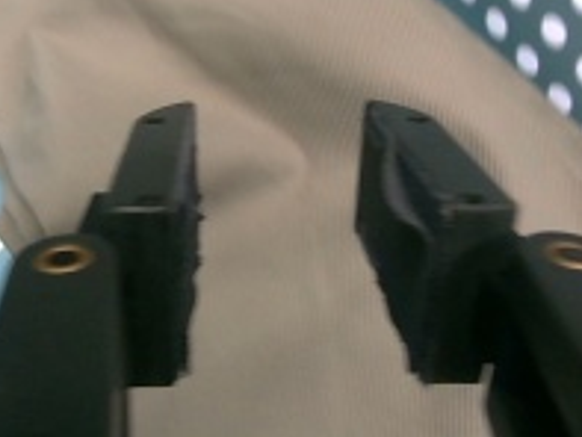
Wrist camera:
Distance of the cloth seen at (273, 4) from camera < 9 centimeters? (yes/no) no
Does the camera see pixel (223, 193) at a greater distance than pixel (432, 252)? (yes/no) yes
How do pixel (397, 31) and pixel (542, 382) compare, which is closer to the camera? pixel (542, 382)
How far off is pixel (19, 214) from the cloth seen at (273, 4)? approximately 10.0 centimeters
Compare pixel (494, 308) with pixel (19, 214): which one is closer to the camera? pixel (494, 308)
